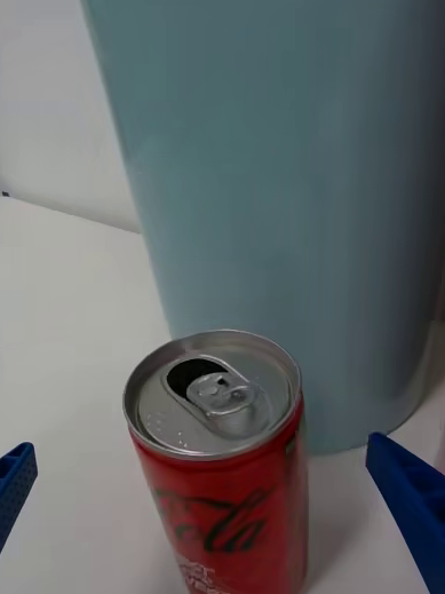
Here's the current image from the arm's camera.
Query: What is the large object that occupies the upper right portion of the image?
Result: A smooth, light blue container.
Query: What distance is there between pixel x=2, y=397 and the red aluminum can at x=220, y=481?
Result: Around 0.232 metres
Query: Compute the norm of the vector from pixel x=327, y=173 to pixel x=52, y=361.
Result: Around 0.248 metres
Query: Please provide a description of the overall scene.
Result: An opened red beverage can with a silver top and dark script lettering stands on a white surface. Directly behind it is a large, smooth, light blue object with rounded sides, and a pale wall is visible at the upper left. Two blue gripper fingers appear at the lower left and lower right edges of the image.
